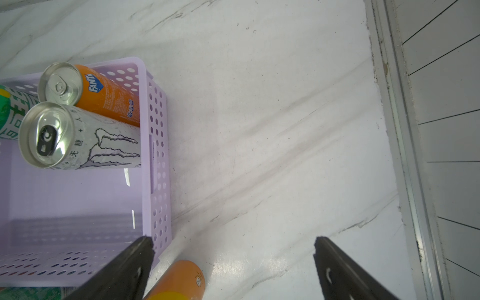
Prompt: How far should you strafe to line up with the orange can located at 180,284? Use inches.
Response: 2.6 inches to the left.

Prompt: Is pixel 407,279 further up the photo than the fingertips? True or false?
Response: False.

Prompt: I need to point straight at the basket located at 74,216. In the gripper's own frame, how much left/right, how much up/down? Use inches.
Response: 11.0 inches to the left, 5.5 inches down.

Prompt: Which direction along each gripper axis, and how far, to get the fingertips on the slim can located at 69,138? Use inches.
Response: 5.6 inches to the left, 1.3 inches up, 2.7 inches forward.

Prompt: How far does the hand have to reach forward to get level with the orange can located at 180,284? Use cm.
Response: 5.3 centimetres.

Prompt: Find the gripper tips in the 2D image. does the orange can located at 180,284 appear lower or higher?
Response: Lower.

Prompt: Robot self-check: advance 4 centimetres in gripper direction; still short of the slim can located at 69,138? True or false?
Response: True.

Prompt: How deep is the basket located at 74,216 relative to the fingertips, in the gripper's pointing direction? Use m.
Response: 0.149 metres.

